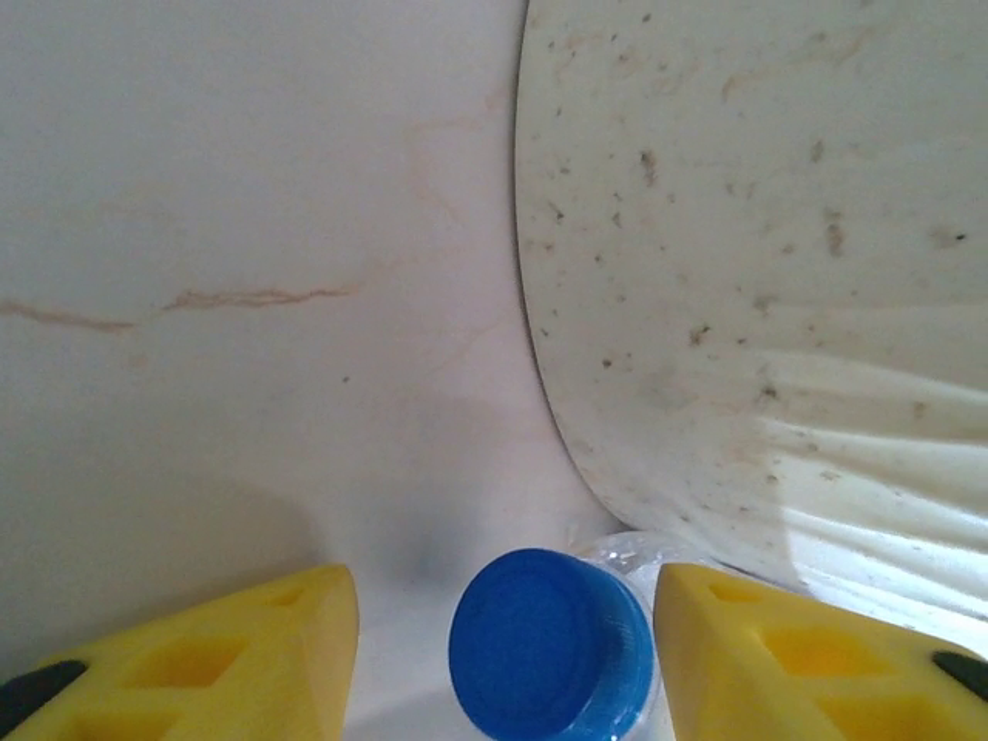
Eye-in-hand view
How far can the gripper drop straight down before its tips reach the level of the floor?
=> approximately 0.9 inches
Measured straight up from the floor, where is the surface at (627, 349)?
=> approximately 1.0 inches
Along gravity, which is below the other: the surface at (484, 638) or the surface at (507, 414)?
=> the surface at (507, 414)
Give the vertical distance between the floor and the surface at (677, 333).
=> approximately 1.4 inches
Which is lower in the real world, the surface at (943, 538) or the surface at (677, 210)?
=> the surface at (677, 210)
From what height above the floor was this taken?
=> approximately 3.1 inches
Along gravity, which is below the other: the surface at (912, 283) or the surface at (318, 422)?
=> the surface at (318, 422)
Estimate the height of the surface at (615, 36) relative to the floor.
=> approximately 0.9 inches
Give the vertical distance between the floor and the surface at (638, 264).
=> approximately 1.1 inches
